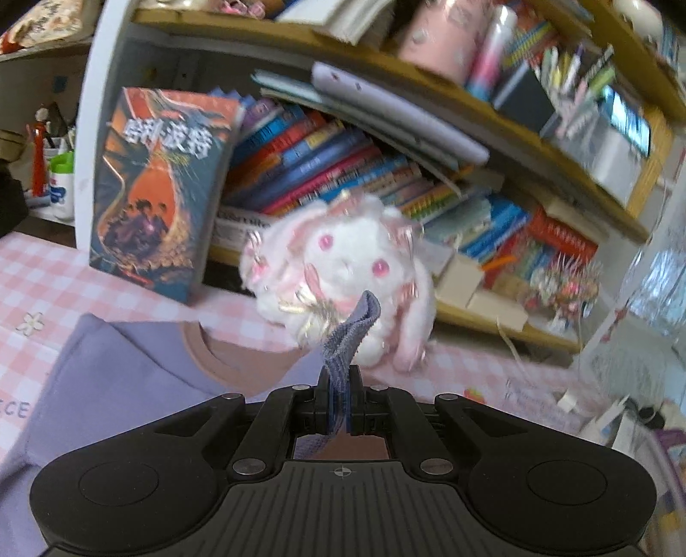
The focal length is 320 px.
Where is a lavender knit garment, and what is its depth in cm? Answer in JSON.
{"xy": [118, 378], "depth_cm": 21.5}
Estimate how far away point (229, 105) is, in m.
0.261
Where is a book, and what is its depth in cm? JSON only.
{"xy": [170, 144], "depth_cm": 27.0}
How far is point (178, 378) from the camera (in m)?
0.245
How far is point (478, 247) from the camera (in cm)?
47.9
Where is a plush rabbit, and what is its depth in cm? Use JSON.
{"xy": [308, 269], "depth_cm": 32.0}
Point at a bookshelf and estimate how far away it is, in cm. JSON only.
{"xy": [296, 39], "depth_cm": 24.9}
